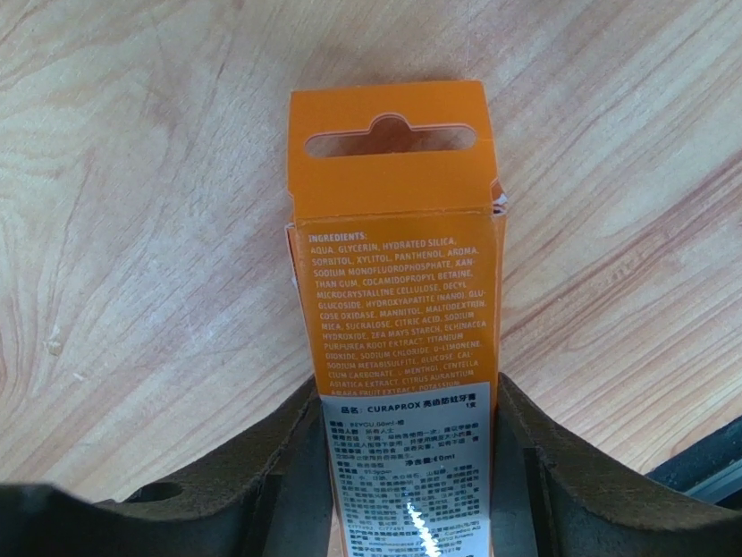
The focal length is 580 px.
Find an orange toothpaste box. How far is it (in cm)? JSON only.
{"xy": [394, 230], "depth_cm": 9.7}
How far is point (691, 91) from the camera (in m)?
0.120
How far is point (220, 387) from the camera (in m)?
0.152
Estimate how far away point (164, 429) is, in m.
0.159
